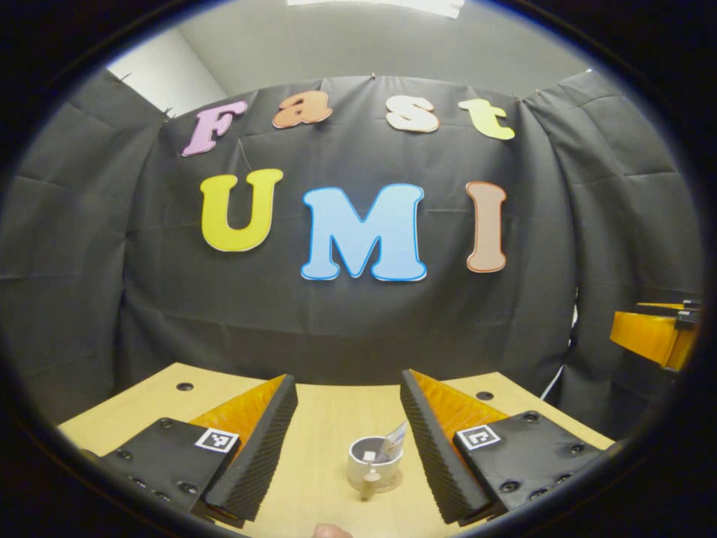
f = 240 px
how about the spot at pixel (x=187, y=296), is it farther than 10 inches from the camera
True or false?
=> True.
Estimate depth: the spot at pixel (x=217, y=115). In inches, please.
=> 29.4 inches.
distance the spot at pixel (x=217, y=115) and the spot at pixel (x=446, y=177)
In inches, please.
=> 41.5 inches.
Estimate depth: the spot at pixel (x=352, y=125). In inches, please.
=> 28.8 inches.
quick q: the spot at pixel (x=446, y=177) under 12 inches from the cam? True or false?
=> False.
